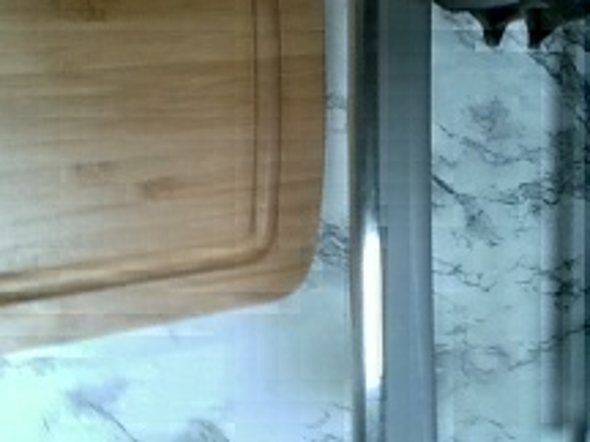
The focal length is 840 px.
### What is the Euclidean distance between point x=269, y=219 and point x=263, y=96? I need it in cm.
4.2 cm

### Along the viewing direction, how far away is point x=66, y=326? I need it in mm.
269 mm

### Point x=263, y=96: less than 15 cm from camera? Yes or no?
no

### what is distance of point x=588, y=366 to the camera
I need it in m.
0.345 m

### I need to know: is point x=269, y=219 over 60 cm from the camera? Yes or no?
no

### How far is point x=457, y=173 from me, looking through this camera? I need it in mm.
327 mm

